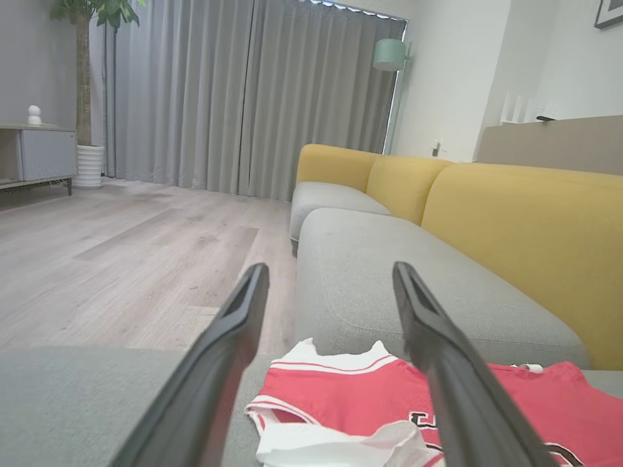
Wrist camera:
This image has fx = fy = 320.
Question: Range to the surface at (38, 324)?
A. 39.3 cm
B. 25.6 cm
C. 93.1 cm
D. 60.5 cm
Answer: C. 93.1 cm

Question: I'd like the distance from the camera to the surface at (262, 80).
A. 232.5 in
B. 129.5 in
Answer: B. 129.5 in

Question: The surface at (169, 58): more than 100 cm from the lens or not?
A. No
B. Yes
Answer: B. Yes

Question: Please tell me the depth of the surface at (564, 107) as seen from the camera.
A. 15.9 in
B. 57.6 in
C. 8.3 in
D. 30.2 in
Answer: B. 57.6 in

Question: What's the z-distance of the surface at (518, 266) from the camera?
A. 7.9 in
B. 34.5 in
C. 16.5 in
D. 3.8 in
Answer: B. 34.5 in

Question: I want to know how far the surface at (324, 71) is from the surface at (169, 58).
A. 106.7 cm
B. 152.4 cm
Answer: B. 152.4 cm

